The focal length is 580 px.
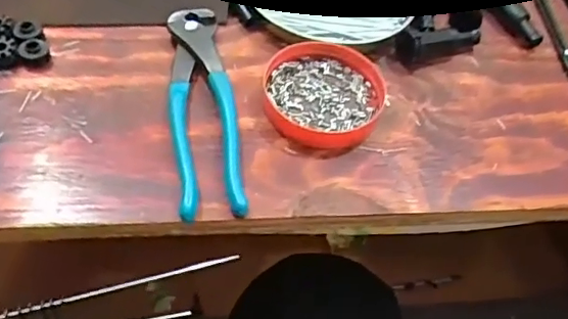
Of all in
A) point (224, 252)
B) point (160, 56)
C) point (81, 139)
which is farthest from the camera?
point (224, 252)

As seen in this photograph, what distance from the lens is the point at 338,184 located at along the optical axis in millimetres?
352

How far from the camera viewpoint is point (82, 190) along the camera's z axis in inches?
13.04

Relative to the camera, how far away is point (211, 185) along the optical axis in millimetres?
343

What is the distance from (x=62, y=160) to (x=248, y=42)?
0.158 metres

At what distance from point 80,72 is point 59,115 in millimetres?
41

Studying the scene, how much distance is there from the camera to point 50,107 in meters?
0.362

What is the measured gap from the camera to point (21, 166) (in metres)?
0.334

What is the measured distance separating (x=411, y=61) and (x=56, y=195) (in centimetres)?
26.1

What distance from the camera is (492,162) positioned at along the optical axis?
377mm

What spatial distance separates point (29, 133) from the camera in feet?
1.143

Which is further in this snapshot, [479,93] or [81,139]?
[479,93]

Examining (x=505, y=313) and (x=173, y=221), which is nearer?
(x=173, y=221)

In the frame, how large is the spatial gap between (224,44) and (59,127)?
0.130 meters

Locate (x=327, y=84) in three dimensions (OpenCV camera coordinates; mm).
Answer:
(30, -52, 397)

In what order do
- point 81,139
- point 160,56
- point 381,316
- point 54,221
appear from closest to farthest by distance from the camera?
1. point 54,221
2. point 81,139
3. point 160,56
4. point 381,316

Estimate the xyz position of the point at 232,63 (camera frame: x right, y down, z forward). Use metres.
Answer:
(-0.036, -0.067, 0.403)

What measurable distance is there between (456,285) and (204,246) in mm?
529

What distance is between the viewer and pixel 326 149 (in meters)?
0.365

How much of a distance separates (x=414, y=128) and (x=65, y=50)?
0.794ft

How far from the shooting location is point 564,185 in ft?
1.229

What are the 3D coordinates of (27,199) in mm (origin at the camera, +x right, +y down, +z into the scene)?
(-144, 23, 322)
